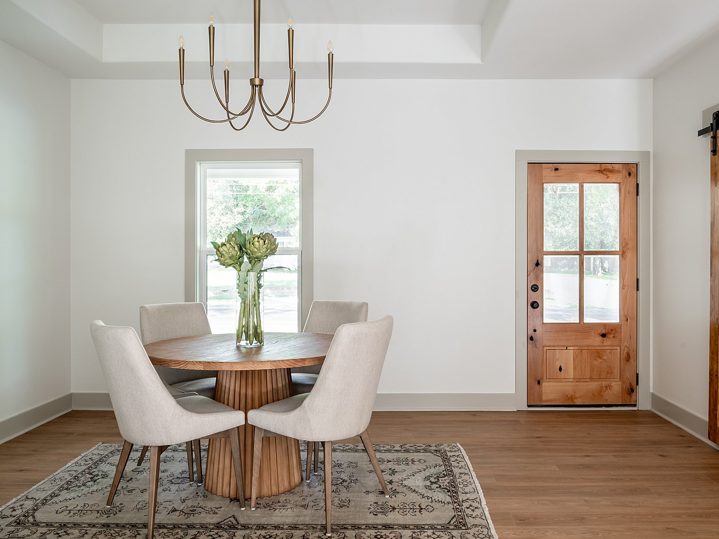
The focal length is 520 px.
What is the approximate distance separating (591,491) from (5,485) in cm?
305

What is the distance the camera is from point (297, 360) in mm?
2336

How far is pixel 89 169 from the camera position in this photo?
4.30m

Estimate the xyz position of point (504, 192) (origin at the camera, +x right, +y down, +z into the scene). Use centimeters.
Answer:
(117, -62, 415)

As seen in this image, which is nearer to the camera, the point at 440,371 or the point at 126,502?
the point at 126,502

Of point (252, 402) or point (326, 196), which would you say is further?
point (326, 196)

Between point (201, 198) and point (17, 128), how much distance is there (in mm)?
1287

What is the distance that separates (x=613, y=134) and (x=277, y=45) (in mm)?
2701

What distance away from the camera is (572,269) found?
13.6 feet

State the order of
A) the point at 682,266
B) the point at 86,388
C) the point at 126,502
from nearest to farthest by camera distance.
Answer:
1. the point at 126,502
2. the point at 682,266
3. the point at 86,388

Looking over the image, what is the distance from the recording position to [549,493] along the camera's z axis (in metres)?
2.61

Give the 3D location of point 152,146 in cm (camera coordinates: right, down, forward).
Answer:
(-166, -98, 427)

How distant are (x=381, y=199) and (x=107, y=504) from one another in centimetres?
272

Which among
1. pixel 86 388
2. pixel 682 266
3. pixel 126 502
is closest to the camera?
pixel 126 502

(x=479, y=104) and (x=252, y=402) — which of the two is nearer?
(x=252, y=402)

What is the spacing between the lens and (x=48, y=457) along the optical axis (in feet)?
10.6

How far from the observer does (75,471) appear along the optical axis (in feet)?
9.74

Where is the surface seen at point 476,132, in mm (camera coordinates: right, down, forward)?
(941, -1095, 4148)

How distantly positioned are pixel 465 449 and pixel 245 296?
66.3 inches

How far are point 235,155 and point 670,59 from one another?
131 inches

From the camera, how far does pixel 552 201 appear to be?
4.15m

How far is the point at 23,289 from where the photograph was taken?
3763 millimetres

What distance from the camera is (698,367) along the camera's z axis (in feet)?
11.3
